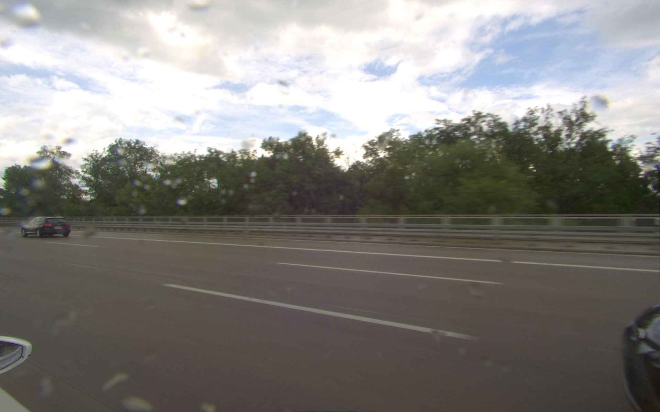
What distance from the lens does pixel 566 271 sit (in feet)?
29.3

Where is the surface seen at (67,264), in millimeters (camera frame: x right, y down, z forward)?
(-8139, 1549, 10447)

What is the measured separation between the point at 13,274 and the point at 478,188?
22.0m

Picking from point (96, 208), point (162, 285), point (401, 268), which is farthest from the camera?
point (96, 208)

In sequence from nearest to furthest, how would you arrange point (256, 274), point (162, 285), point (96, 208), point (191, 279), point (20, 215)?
point (162, 285) → point (191, 279) → point (256, 274) → point (96, 208) → point (20, 215)

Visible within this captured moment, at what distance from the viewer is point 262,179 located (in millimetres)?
30135

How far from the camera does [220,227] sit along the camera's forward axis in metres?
25.2

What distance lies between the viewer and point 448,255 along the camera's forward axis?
12365mm

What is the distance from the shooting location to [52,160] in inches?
2839

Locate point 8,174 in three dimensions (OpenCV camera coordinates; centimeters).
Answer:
(-5708, -641, 5982)

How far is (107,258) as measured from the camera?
38.7ft

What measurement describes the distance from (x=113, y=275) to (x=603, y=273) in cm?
1252

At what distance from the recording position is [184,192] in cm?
3231

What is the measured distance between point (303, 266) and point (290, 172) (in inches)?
1040

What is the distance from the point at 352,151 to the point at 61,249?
35.6 meters

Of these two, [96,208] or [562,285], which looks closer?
[562,285]

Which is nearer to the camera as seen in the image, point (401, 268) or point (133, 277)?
point (133, 277)

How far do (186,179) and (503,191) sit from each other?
2796 cm

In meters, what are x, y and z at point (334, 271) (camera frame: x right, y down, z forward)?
(0.11, 1.53, 9.08)

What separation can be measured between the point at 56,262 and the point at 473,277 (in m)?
12.6

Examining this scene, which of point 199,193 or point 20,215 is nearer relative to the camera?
point 199,193

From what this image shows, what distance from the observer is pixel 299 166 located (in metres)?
36.8

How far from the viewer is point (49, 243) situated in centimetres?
1787
